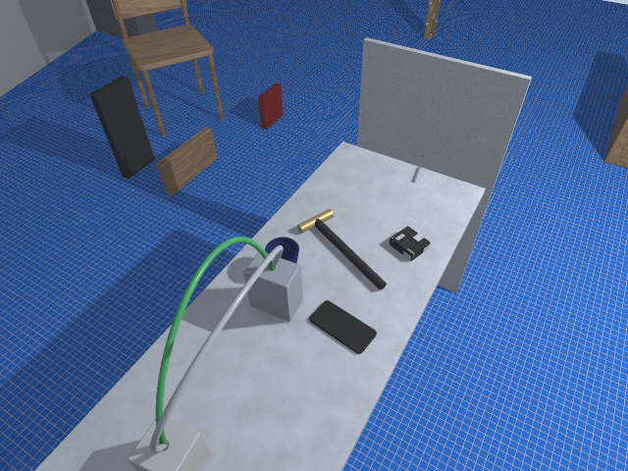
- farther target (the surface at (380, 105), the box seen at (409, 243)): the surface at (380, 105)
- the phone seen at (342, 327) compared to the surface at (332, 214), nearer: the phone seen at (342, 327)
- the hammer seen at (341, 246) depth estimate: 1.25 meters
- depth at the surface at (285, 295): 1.04 meters
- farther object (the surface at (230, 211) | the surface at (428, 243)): the surface at (230, 211)
